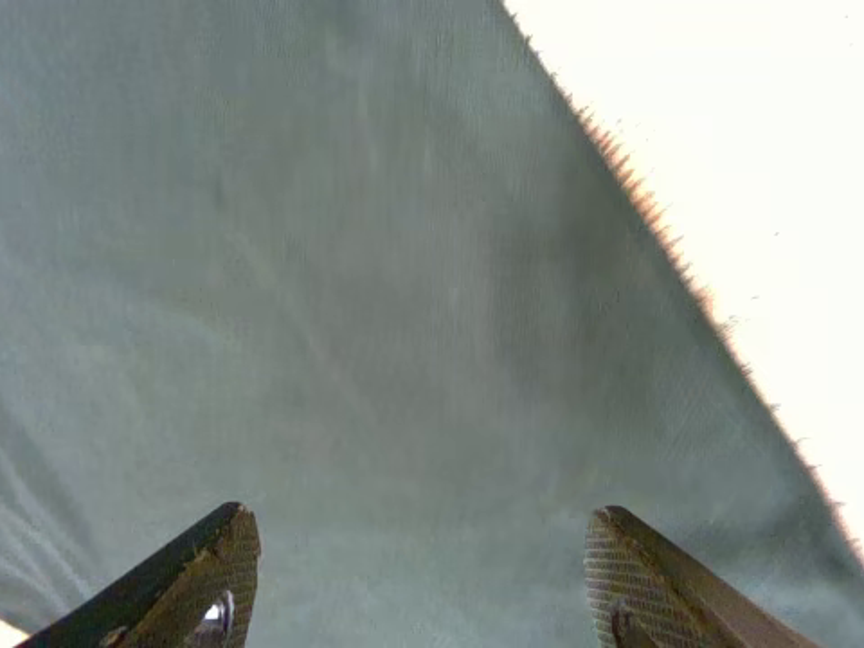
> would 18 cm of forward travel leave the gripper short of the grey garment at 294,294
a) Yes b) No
b
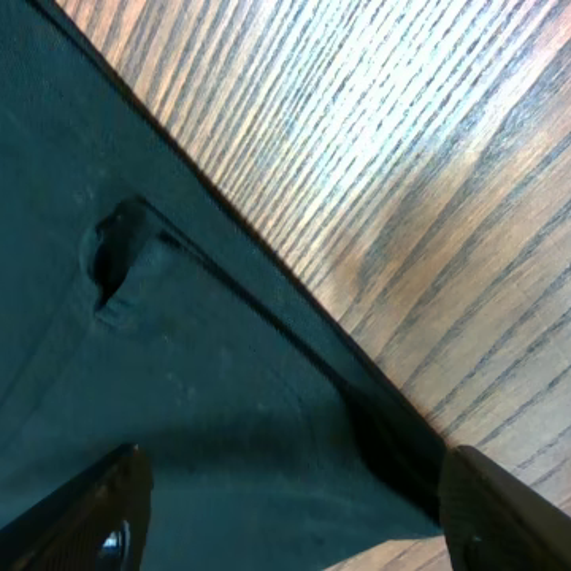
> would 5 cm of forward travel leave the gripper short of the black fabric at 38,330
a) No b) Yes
b
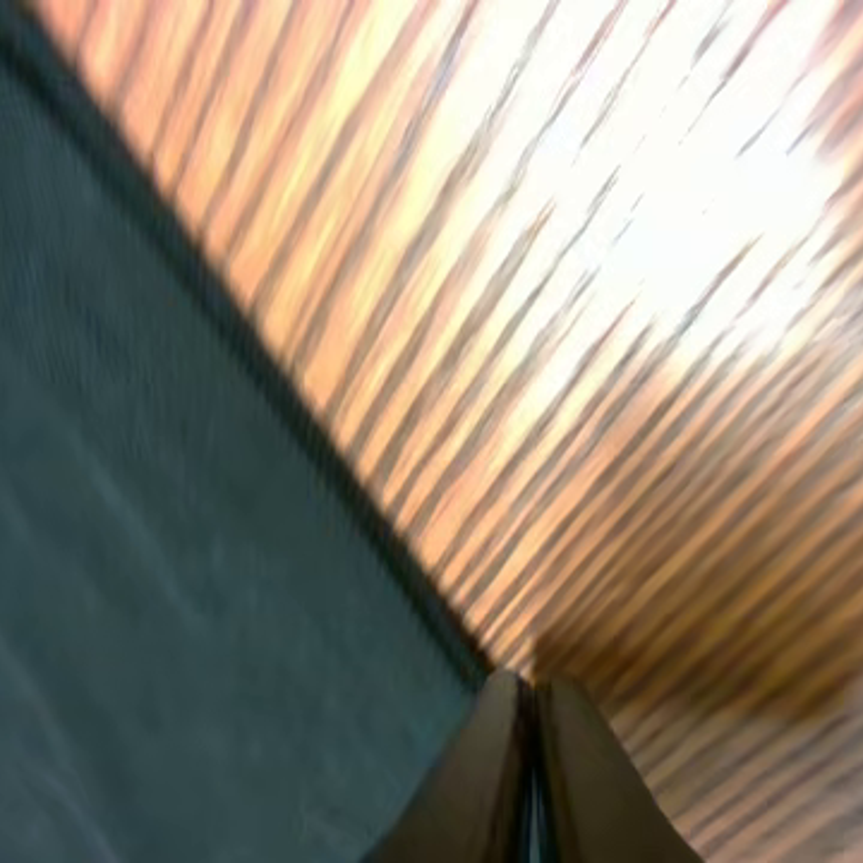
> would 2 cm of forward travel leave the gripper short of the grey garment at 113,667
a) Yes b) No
a
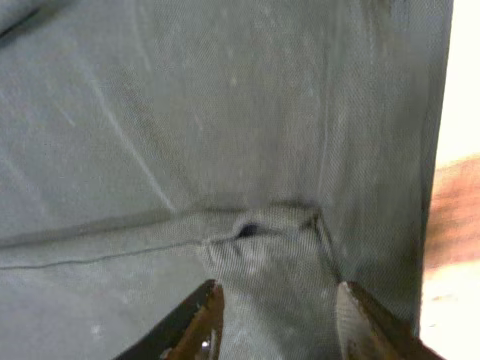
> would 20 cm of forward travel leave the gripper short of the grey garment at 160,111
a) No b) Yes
a
